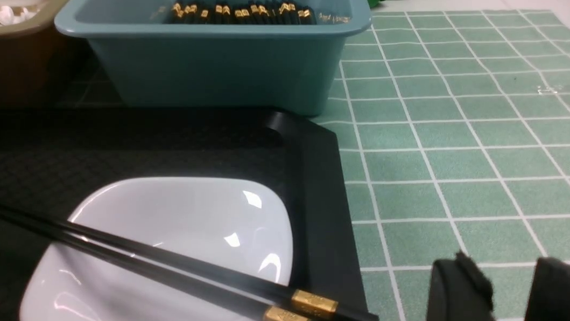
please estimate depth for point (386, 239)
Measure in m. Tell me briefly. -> Around 0.315m.
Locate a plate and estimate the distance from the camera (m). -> (179, 222), 0.303m
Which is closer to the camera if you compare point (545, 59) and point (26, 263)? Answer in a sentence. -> That's point (26, 263).
